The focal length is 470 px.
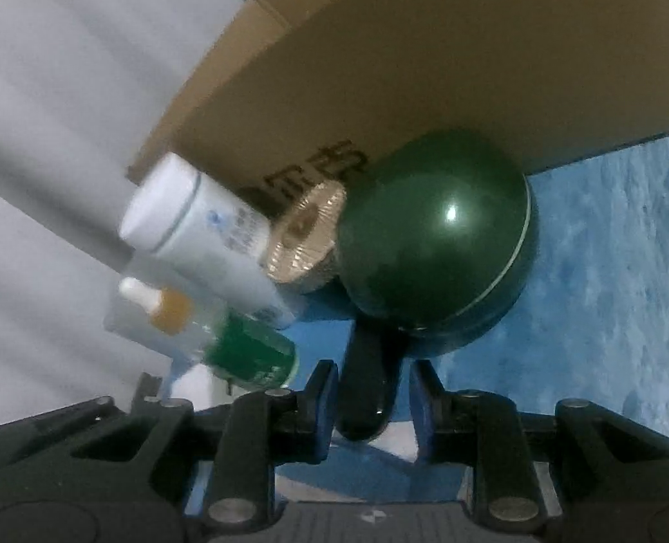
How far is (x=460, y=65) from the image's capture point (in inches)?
6.36

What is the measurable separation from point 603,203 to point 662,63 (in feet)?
0.198

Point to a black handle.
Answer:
(369, 385)

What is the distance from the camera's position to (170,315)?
212 millimetres

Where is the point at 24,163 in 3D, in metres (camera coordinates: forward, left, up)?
(0.834, 0.655, 0.219)

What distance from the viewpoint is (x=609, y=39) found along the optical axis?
0.429 ft

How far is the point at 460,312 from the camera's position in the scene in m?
0.157

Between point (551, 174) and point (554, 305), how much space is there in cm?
6.4

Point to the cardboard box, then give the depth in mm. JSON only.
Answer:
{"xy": [475, 31], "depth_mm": 147}

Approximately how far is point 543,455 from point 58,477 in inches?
3.28

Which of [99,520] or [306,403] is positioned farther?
[306,403]

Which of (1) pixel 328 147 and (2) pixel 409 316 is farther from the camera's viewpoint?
(1) pixel 328 147

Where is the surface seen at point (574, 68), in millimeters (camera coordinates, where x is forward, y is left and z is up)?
(146, -86, 74)

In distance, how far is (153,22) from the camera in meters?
1.068

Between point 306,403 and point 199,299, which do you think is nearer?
point 306,403

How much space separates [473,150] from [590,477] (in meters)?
0.123

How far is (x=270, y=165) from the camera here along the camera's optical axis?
9.42 inches

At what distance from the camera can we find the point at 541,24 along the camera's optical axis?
0.445 ft

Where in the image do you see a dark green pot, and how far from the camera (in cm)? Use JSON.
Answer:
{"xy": [435, 242], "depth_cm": 15.4}

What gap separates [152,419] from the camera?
8.2cm
